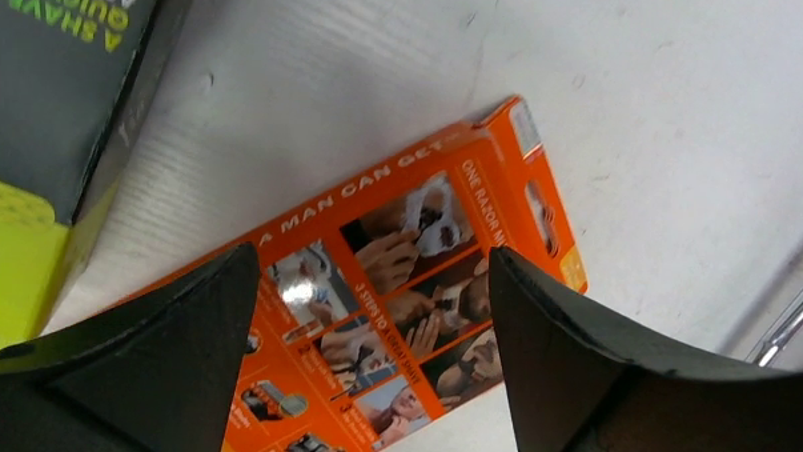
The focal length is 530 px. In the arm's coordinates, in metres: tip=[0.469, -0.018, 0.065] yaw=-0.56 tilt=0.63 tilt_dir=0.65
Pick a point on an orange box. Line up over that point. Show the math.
Orange box: pixel (373, 340)
Spot straight below the gripper: (360, 224)
Error right in the image ≈ 0.003 m
Error up in the image ≈ -0.045 m
Image right, in the arm's axes = (cos(yaw), sin(yaw)) = (cos(-0.56), sin(-0.56)) = (0.847, -0.531)
Image up, in the arm's axes = (-sin(yaw), cos(yaw)) = (0.531, 0.847)
Move = error right * image right + error up * image up = 0.003 * (0.847, -0.531) + (-0.045) * (0.531, 0.847) = (-0.021, -0.040) m
Goal = tip + move = (0.469, -0.018) + (-0.021, -0.040) = (0.448, -0.058) m
Length of the move = sqrt((-0.021)^2 + (-0.040)^2) = 0.045 m
Lined up before moving (within 0.02 m)? 0.045 >= 0.02, so no
